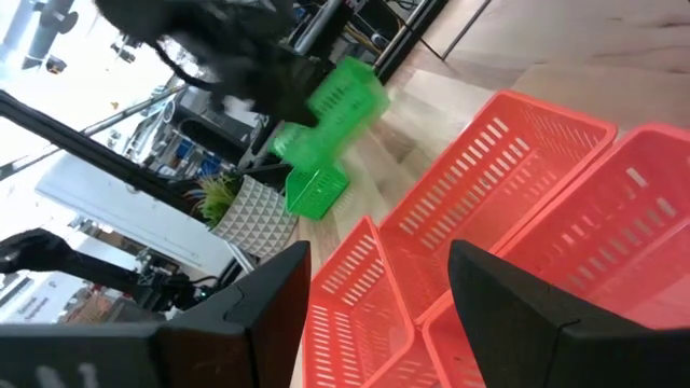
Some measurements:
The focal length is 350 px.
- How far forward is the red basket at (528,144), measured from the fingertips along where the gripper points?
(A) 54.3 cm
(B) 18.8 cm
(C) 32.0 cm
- B
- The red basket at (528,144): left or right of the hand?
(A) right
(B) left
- A
